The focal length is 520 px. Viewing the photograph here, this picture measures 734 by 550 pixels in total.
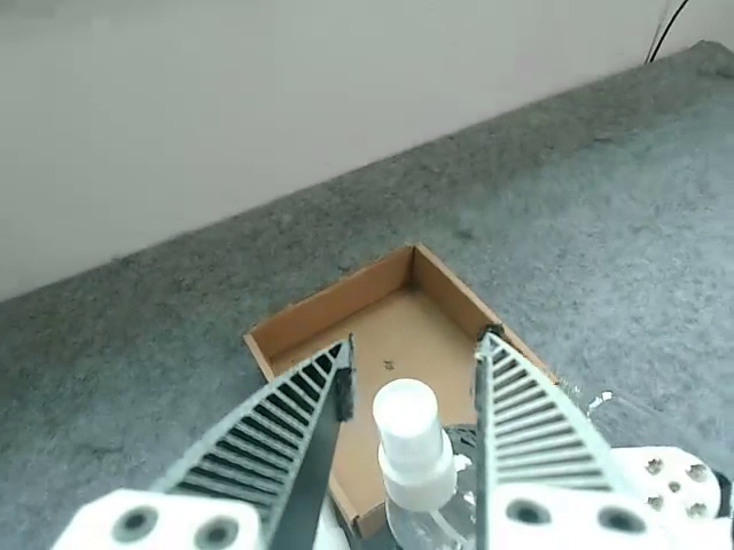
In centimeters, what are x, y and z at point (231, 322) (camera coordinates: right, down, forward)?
(-11.2, 4.0, 42.9)

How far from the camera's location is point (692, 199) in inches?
18.72

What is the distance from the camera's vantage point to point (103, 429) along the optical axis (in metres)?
0.38

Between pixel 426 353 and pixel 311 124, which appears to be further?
pixel 311 124

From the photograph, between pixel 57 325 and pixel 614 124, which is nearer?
pixel 57 325

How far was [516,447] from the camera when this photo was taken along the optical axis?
90 mm

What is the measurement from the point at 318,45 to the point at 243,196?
158 millimetres

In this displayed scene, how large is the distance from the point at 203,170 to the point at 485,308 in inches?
11.16

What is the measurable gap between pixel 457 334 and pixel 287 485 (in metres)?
0.32

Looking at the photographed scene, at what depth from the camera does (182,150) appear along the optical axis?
0.45 metres

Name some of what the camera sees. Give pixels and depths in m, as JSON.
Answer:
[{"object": "cardboard box", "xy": [396, 332], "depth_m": 0.407}]

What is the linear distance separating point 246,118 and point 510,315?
284 millimetres

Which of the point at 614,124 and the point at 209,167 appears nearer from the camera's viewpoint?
the point at 209,167

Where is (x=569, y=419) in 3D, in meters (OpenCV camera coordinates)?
(0.037, 0.027, 0.095)

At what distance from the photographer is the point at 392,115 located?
52.7 cm

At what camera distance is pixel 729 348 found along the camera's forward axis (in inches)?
14.70

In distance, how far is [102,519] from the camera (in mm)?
72

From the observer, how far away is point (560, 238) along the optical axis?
1.503ft
